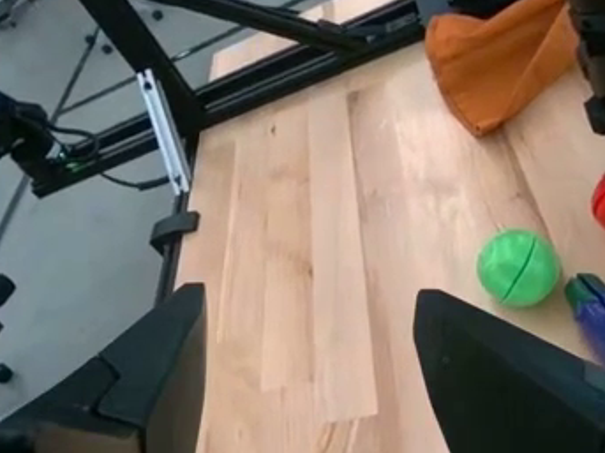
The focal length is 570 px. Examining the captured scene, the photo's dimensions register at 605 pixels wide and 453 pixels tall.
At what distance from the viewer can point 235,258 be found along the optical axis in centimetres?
55.6

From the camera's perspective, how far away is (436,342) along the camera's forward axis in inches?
3.95

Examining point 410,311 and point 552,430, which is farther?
point 410,311

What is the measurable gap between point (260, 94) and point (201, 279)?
0.858 feet

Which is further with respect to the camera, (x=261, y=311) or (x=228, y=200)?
(x=228, y=200)

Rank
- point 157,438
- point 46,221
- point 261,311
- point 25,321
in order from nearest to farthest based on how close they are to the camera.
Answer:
1. point 157,438
2. point 261,311
3. point 25,321
4. point 46,221

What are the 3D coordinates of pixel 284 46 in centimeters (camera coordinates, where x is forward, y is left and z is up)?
(76.7, 2.5, 24.3)

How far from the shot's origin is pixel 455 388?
0.09 metres

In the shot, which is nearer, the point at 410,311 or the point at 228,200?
the point at 410,311

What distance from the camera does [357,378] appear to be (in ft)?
1.38

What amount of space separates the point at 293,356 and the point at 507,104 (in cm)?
27.7

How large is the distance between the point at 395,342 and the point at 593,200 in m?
0.17

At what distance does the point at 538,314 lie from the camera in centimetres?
39.4

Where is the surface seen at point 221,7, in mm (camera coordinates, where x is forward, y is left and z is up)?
(624, 91, 243)

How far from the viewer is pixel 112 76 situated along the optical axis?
10.640 ft

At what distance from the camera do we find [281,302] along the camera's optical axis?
496mm

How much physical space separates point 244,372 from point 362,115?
29.6cm

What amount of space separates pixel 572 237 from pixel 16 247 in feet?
8.26

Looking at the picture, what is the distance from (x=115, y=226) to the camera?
222.4cm

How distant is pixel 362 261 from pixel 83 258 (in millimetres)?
1928

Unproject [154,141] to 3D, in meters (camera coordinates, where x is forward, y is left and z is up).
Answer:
(0.751, 0.200, 0.114)

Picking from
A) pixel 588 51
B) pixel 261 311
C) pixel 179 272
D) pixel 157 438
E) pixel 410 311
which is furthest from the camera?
pixel 179 272

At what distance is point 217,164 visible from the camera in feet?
2.19
